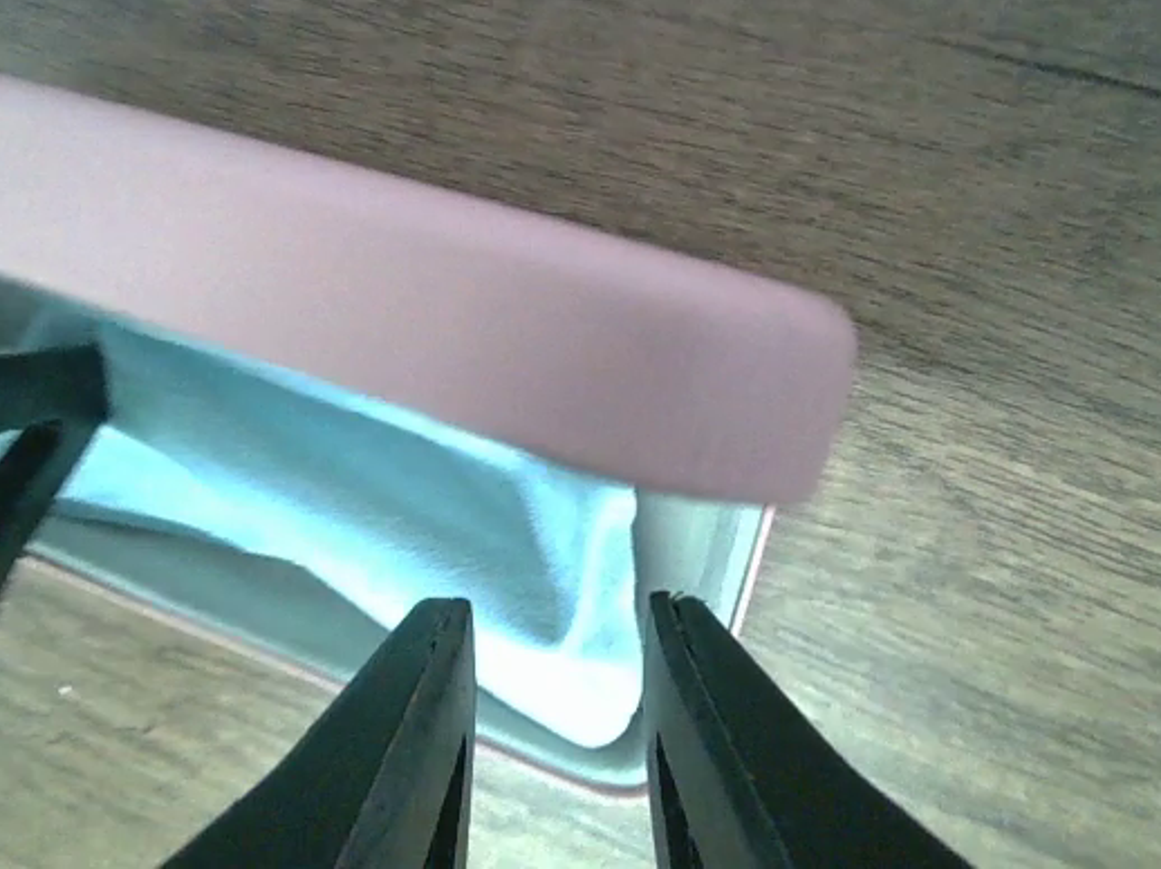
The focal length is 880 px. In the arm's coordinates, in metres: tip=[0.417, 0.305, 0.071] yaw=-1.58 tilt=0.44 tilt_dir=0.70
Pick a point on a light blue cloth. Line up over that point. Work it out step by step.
Light blue cloth: pixel (323, 489)
Spot straight below the gripper: (634, 527)
Error right in the picture ≈ -0.052 m
Error up in the picture ≈ 0.003 m
Picture right, in the arm's axes = (cos(yaw), sin(yaw)) = (cos(-1.58), sin(-1.58)) = (-0.009, -1.000)
Picture up, in the arm's axes = (-sin(yaw), cos(yaw)) = (1.000, -0.009)
Move = error right × picture right + error up × picture up = -0.052 × (-0.009, -1.000) + 0.003 × (1.000, -0.009) = (0.003, 0.052) m
Goal = tip + move = (0.417, 0.305) + (0.003, 0.052) = (0.420, 0.357) m
Distance to move = √(0.003² + 0.052²) = 0.052 m
Lined up before moving (within 0.02 m)? 0.052 ≥ 0.02, so no
